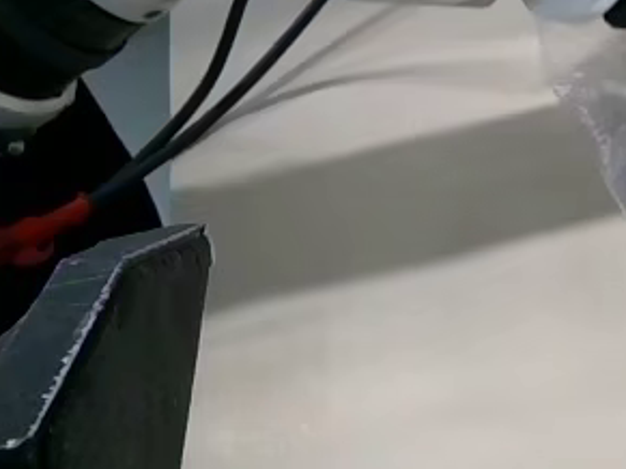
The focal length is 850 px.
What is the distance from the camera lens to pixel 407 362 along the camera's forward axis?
0.797 ft

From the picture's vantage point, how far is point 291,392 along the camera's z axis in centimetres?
25.0

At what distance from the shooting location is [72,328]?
0.069m

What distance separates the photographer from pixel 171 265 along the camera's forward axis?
0.295 ft

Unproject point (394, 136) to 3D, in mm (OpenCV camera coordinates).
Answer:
(30, -36, 311)

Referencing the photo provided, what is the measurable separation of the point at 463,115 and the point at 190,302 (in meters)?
0.224

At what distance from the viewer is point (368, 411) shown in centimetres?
23.6

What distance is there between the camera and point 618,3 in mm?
240

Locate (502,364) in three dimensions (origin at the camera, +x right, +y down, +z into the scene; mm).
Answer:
(52, 36, 231)

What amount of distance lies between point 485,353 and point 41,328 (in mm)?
181

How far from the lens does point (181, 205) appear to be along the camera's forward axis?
32.7 centimetres

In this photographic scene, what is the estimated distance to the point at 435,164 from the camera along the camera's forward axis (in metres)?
0.293

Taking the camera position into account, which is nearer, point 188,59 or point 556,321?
point 556,321

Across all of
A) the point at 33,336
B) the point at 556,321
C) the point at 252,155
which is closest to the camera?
the point at 33,336

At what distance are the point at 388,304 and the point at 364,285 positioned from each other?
0.012 meters

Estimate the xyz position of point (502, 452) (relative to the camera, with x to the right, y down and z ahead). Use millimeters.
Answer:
(48, 56, 214)

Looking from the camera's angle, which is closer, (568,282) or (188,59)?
(568,282)

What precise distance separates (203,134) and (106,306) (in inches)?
11.19

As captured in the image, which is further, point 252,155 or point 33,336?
point 252,155

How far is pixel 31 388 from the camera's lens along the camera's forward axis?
6.4 centimetres

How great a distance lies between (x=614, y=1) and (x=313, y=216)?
0.403 feet

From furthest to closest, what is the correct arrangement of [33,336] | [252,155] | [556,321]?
[252,155] > [556,321] > [33,336]
